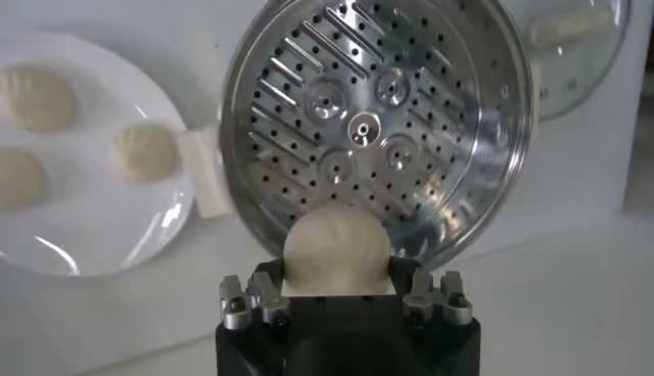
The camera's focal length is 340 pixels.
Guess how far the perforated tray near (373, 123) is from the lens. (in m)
0.366 m.

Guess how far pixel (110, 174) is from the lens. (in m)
0.462 m.

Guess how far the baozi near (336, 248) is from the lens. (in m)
0.222 m.

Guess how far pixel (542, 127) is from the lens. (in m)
0.578 m.

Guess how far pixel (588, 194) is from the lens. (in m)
0.637 m.

